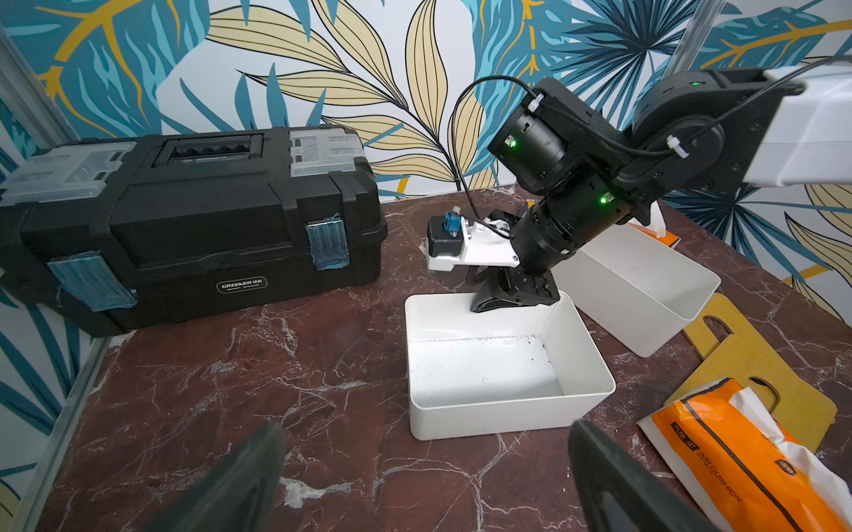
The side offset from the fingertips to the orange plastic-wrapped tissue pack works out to 30.6 centimeters right.
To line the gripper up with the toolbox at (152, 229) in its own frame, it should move 29.6 centimeters left and 2.6 centimeters down.
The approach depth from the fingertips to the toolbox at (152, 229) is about 24.3 centimeters.
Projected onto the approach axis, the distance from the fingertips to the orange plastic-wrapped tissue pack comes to 9.6 centimeters.
